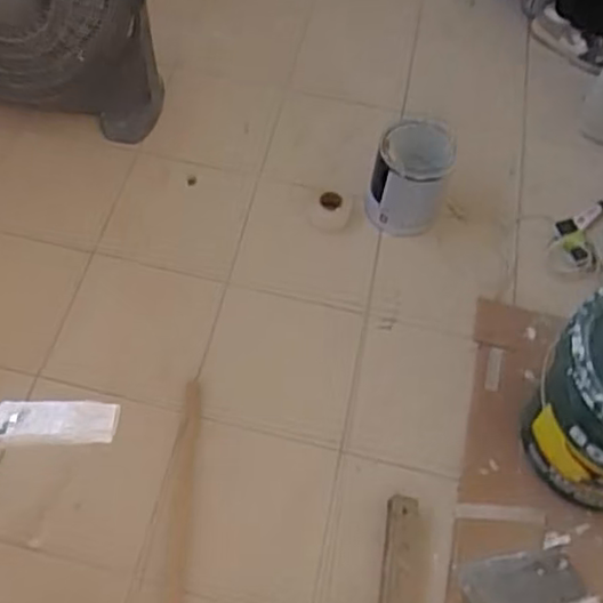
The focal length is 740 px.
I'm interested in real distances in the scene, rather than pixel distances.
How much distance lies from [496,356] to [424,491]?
1.129 ft

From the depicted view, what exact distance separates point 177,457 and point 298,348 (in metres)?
0.338

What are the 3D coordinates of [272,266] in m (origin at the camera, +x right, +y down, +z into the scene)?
(-0.069, -0.083, 1.703)

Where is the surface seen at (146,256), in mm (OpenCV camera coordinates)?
(-360, -107, 1701)

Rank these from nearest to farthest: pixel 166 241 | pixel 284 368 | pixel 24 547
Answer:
1. pixel 24 547
2. pixel 284 368
3. pixel 166 241

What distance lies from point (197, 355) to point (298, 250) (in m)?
0.351

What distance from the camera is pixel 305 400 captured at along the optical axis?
1.527m

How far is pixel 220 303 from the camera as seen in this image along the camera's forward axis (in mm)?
1656

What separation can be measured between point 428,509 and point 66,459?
69.2 cm

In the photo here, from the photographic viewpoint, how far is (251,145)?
1.833 metres

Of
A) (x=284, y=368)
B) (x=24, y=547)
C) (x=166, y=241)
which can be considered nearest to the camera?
(x=24, y=547)

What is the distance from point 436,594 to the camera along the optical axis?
4.444 ft

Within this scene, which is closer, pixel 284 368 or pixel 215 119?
pixel 284 368

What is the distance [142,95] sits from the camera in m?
1.890

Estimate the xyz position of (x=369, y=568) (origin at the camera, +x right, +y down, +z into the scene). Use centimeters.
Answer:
(11.6, 46.5, 136.1)

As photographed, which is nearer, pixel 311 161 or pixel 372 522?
pixel 372 522

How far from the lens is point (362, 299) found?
1.669 meters

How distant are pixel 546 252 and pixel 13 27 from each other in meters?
1.379

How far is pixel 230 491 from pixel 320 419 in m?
0.225

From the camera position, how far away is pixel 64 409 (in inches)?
22.29

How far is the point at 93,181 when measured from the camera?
1.806 meters

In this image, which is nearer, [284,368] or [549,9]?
[284,368]

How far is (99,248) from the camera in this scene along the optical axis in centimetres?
169.9
